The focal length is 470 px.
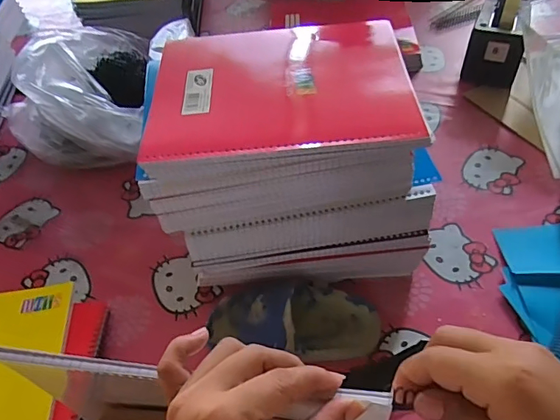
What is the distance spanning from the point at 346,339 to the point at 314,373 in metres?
0.23

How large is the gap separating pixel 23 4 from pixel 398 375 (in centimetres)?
110.7

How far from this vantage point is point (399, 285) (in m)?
0.53

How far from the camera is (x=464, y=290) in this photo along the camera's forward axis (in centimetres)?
51.9

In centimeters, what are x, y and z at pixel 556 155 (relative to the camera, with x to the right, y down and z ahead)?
(36.7, -7.3, 61.8)

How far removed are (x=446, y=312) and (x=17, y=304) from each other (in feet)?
1.56

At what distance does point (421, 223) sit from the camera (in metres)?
0.48

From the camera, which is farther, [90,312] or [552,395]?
[90,312]

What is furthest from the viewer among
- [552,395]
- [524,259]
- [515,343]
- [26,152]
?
[26,152]

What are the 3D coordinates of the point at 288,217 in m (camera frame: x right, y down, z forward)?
(0.008, 0.007, 0.459)

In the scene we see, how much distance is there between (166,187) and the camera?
0.43 m

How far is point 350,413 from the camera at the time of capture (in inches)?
9.86

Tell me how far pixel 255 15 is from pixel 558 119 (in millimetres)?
576

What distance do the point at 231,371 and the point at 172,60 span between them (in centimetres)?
36.0

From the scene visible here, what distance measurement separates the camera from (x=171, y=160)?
406 mm

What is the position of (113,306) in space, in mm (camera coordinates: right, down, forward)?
(-192, 111, 536)

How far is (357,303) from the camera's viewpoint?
1.648 ft

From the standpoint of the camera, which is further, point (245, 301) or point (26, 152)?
point (26, 152)

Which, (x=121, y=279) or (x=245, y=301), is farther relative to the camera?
(x=121, y=279)

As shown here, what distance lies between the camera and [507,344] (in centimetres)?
23.5

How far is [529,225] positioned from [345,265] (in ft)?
0.79

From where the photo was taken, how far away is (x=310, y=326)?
1.589 feet

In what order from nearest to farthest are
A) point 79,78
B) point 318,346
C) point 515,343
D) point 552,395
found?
point 552,395
point 515,343
point 318,346
point 79,78
